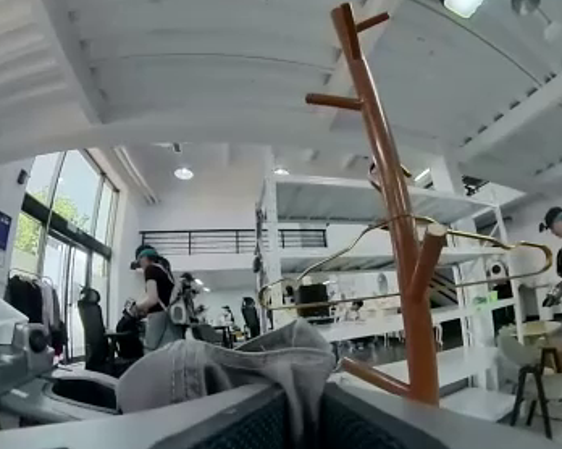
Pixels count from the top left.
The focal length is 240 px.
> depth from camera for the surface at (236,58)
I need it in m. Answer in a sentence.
The camera sees the surface at (236,58) at a depth of 1.7 metres.
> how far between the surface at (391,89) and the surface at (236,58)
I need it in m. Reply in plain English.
Straight-line distance, the surface at (391,89) to the surface at (236,58): 1.3 metres.
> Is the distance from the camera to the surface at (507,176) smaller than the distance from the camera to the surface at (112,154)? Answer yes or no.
Yes
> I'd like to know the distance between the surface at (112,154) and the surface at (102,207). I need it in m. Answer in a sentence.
The surface at (102,207) lies at a distance from the surface at (112,154) of about 1.5 metres.
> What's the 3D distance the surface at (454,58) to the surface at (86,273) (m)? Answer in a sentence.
The estimated distance from the surface at (86,273) to the surface at (454,58) is 7.0 metres.
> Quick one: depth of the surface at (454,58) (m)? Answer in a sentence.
The surface at (454,58) lies at roughly 1.6 metres from the camera.
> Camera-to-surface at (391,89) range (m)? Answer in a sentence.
In camera coordinates, the surface at (391,89) has a depth of 2.0 metres.
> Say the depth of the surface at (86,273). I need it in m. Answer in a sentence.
In this image, the depth of the surface at (86,273) is roughly 4.8 metres.
